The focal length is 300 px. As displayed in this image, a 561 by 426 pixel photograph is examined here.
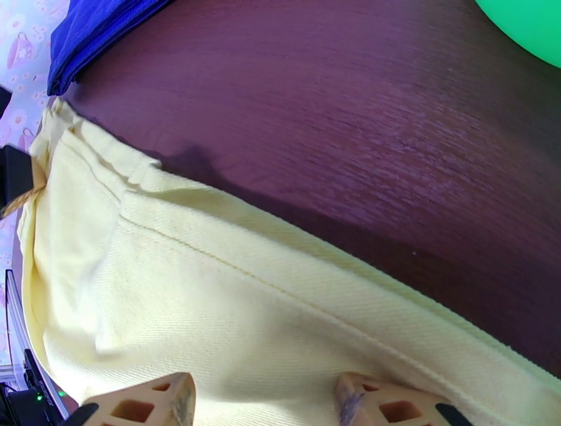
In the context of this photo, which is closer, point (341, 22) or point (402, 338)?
point (402, 338)

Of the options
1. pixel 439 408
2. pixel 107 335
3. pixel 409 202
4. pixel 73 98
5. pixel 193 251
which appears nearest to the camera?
pixel 439 408

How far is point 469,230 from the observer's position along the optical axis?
78mm

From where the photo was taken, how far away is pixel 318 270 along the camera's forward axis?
9.2cm

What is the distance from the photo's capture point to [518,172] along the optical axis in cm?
6.9

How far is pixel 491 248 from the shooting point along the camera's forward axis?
0.242 ft

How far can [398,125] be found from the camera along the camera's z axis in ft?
0.298

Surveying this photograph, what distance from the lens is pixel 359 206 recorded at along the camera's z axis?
0.316ft

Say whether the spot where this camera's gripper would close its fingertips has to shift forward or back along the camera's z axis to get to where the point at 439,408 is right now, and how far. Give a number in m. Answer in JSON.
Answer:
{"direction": "back", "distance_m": 0.030}

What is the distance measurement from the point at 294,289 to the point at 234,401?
53mm

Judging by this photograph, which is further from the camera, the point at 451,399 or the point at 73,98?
the point at 73,98

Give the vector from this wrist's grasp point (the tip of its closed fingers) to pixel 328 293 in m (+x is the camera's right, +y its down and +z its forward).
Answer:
(0.014, -0.030, 0.000)

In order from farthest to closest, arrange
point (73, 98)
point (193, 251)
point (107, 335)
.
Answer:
point (73, 98) → point (107, 335) → point (193, 251)

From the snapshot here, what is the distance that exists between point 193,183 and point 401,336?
0.339 feet

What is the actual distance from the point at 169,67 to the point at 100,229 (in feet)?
0.357

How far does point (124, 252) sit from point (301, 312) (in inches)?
3.56

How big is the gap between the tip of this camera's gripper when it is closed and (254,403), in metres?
0.021

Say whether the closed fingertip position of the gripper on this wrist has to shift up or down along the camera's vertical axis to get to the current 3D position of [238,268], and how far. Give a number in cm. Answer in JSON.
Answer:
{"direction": "up", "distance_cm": 3.6}

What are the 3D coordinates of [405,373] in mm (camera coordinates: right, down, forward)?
(40, 44, 77)

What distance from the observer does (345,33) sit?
0.332 ft

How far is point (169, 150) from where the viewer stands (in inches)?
5.59

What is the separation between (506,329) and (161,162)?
0.170m

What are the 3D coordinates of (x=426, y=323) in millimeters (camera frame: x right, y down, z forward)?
(45, 27, 76)

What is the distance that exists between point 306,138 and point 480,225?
0.230ft

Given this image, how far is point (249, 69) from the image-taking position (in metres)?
0.123

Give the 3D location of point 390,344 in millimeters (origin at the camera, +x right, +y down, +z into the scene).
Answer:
(35, 34, 80)
